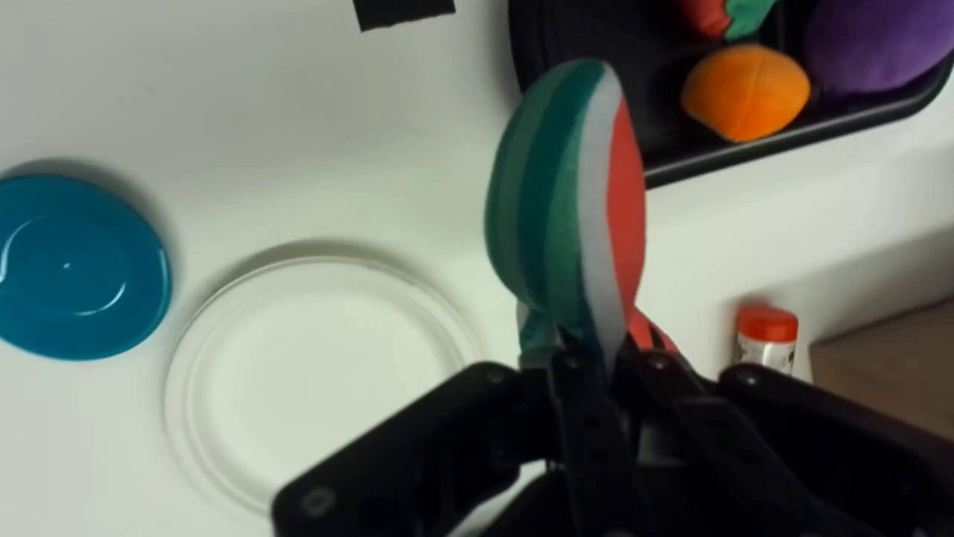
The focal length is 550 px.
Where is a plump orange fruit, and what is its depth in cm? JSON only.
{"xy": [746, 93], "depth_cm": 27.3}
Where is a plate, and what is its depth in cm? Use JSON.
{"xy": [321, 374], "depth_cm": 32.1}
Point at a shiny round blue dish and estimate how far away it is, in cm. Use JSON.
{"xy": [74, 277], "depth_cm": 28.1}
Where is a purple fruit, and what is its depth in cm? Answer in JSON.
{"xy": [879, 43], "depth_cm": 27.1}
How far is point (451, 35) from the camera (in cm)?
28.7
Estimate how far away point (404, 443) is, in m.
0.098
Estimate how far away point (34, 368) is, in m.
0.296
